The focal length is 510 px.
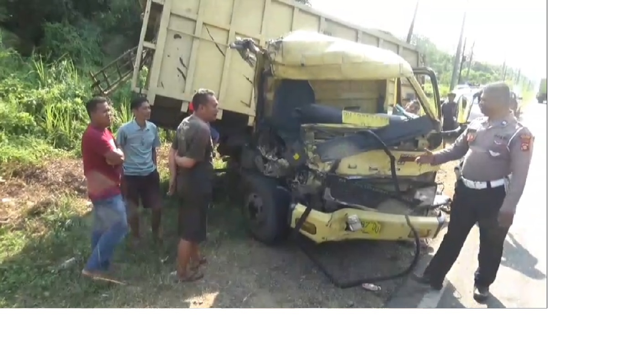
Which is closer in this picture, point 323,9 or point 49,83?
point 49,83

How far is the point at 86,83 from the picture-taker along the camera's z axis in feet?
9.28

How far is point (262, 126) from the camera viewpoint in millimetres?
3482

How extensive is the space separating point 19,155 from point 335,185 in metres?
1.62

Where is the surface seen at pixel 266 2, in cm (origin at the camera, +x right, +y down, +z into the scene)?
(-32, -123, 367)

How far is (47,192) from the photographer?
104 inches

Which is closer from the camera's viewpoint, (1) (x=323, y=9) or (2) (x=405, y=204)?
(2) (x=405, y=204)

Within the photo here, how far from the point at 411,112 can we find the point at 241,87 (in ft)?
3.96

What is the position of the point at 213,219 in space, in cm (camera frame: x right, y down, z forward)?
(-63, 28, 331)

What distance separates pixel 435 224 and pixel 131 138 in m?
1.77

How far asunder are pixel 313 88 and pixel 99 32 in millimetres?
1290

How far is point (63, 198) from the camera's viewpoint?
2.66 m

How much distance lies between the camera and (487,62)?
289cm

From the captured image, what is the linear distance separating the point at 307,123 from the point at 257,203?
0.60 m

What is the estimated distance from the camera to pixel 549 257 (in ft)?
9.62

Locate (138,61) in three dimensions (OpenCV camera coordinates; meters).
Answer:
(-1.09, -0.72, 3.24)

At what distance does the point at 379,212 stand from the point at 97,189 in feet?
4.84

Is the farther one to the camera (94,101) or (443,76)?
(443,76)

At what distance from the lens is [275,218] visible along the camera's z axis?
10.2ft

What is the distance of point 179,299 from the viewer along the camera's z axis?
2.65 meters

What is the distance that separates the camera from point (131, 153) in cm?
291
